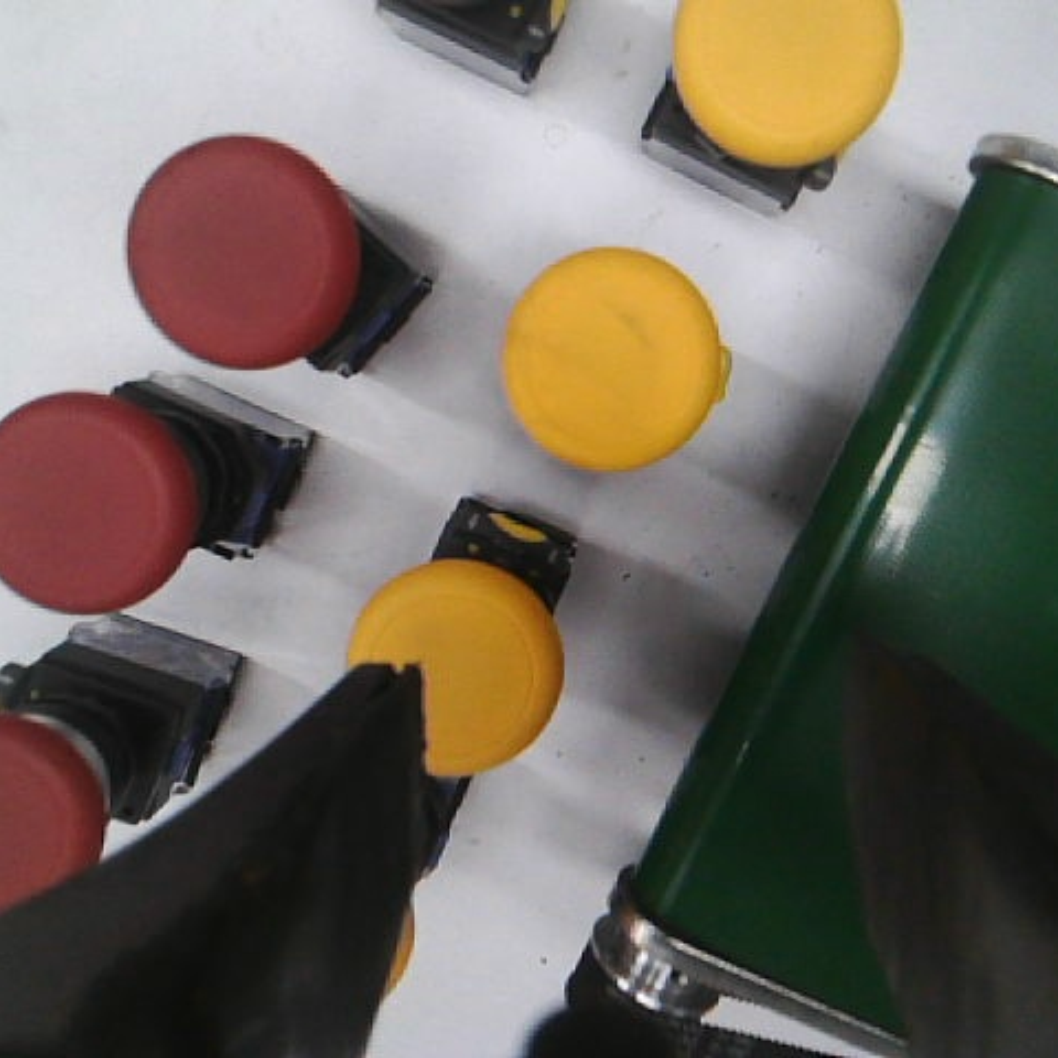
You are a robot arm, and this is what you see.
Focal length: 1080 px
> width of the red round cap at x=241, y=241?
0.038 m
> gripper aperture needed for the yellow button at x=613, y=353?
0.039 m
> Give me the depth of the red button at x=16, y=814.
0.191 m
